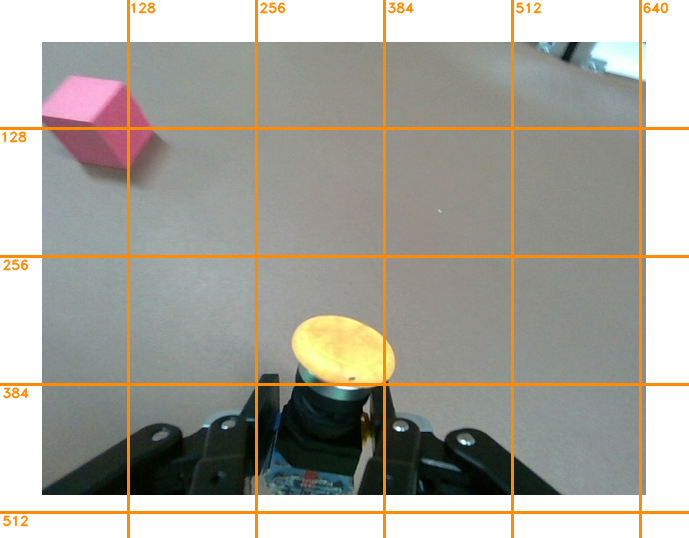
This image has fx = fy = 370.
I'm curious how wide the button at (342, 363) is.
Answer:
I'd say 1.5 inches.
